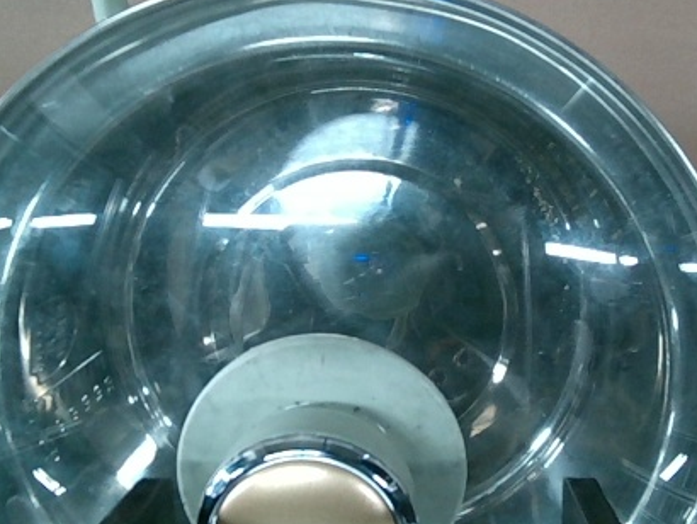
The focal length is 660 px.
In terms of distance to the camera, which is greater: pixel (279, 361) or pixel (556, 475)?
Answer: Pixel (556, 475).
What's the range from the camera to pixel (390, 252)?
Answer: 19.6 cm.
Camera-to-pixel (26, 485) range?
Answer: 21.4 cm.
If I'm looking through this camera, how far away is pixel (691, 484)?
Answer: 17.9 cm.
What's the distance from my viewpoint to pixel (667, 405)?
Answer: 18.0 cm.
